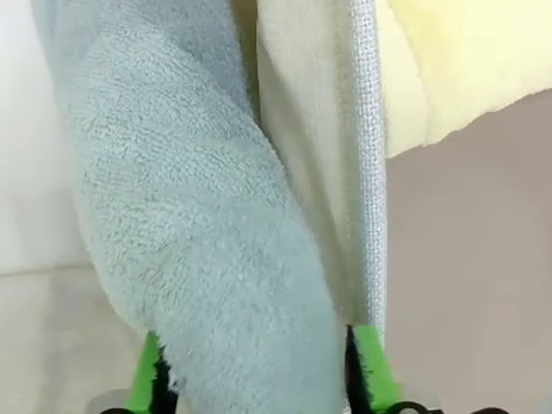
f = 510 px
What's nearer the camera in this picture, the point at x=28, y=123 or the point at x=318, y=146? The point at x=318, y=146
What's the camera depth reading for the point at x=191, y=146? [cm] 14.9 centimeters
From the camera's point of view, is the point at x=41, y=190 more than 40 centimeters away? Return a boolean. False
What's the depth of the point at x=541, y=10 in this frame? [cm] 20.6 centimeters
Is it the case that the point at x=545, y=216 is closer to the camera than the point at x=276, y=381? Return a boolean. False
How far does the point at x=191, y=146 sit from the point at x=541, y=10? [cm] 17.9 centimeters
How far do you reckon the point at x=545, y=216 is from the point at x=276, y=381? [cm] 31.4 centimeters
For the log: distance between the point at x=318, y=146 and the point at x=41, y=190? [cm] 16.6 centimeters
